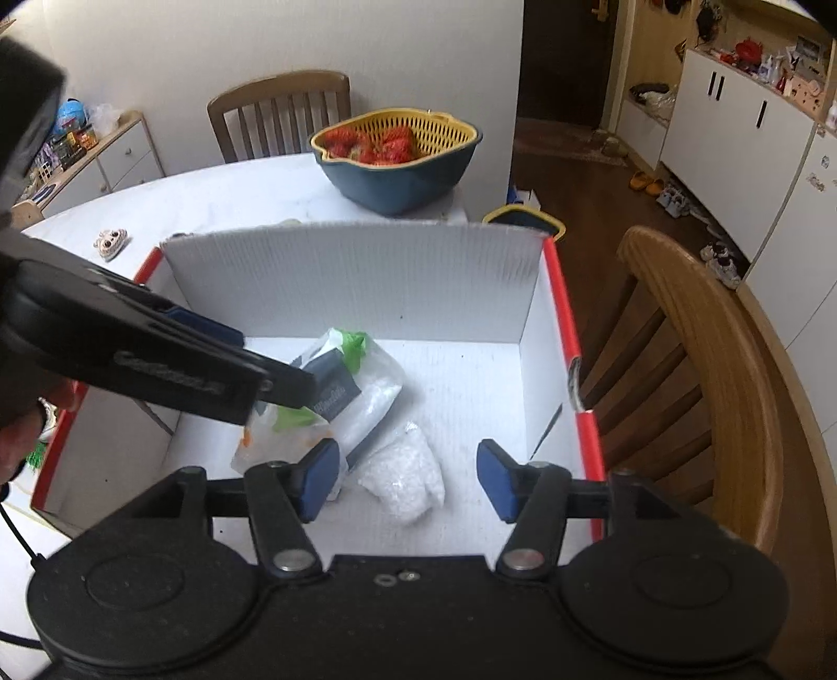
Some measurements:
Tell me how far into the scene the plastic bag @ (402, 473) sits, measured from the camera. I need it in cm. Approximately 23.7 centimetres
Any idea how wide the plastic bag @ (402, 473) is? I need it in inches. Approximately 1.7 inches
